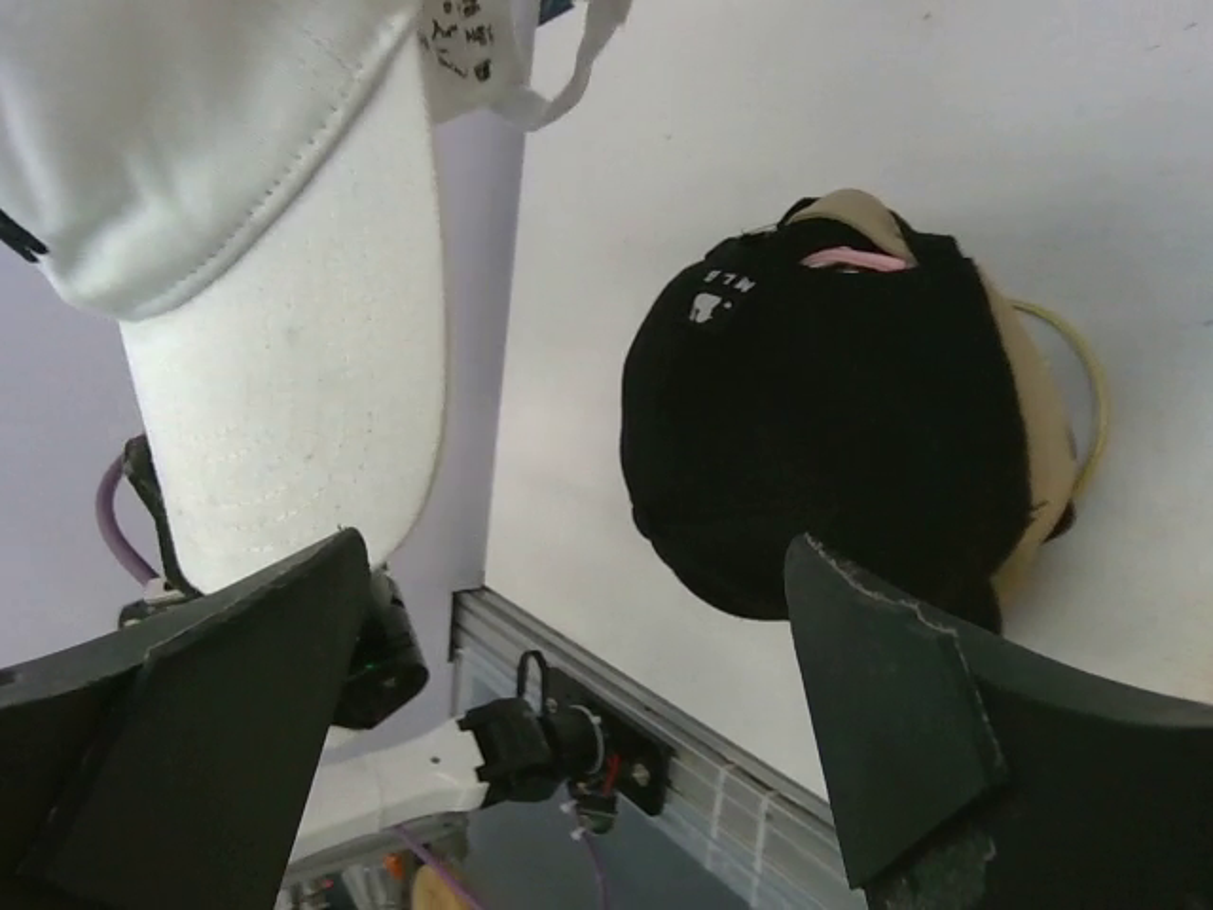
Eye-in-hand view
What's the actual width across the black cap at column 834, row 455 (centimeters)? Approximately 19.7 cm.
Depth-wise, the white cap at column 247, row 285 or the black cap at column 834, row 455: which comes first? Pretty sure it's the white cap.
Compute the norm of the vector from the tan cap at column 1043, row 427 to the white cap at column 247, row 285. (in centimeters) The distance is about 26.2 cm.
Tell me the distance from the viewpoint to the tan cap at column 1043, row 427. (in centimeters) The tan cap at column 1043, row 427 sits about 26.8 cm away.
